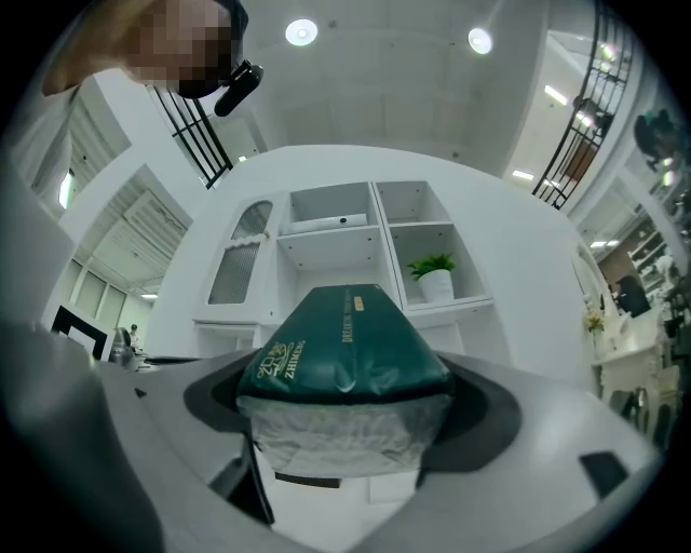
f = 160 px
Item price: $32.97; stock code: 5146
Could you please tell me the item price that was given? $32.97
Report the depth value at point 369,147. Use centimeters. 157.9 cm
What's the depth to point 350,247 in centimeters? 65.0 cm
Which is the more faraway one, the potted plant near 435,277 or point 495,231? point 495,231
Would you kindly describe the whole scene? A gripper holds a dark green package with gold lettering in front of a white cabinet with open shelves. The room is bright and mostly white, with lights overhead and black railings higher up. Part of a person with a blurred face appears at the upper left.
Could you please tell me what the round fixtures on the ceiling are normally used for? Lighting the room
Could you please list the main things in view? Green package, gripper, white cabinet, plant, ceiling lights, person
